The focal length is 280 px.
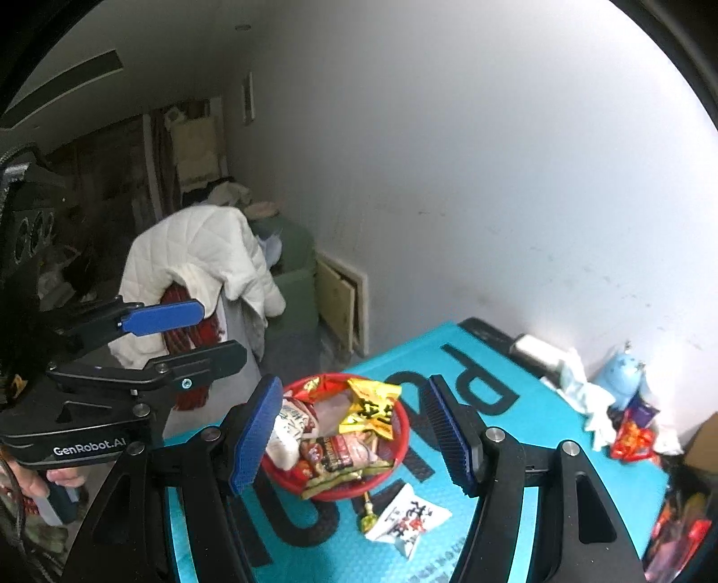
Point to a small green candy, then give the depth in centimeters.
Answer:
(369, 520), 22.7 centimeters

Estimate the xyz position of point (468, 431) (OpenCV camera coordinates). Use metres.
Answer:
(0.037, 0.040, 0.077)

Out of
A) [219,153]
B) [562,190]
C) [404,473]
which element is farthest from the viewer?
[219,153]

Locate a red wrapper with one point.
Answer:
[633, 437]

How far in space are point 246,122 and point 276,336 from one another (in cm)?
166.0

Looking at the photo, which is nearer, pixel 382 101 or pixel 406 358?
pixel 406 358

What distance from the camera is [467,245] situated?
56.3 cm

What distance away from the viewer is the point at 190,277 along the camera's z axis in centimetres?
62.8

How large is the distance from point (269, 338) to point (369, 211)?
0.67 meters

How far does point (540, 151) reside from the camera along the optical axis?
0.34m

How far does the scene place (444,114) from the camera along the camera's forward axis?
0.47m

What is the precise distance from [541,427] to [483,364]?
0.16 m

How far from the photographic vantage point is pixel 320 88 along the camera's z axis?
2.608ft

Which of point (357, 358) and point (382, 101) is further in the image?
point (357, 358)

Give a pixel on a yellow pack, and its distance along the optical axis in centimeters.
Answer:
[370, 408], 28.1 centimeters

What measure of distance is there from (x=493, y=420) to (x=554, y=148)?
45.5 cm

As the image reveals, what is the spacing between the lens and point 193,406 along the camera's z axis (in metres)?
0.69

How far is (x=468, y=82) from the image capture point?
1.266 ft

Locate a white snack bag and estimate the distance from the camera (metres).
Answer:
[406, 516], 0.226 metres

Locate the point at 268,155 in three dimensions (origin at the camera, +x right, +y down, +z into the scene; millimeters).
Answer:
(-512, -914, 1433)

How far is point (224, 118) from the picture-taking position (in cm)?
224.3
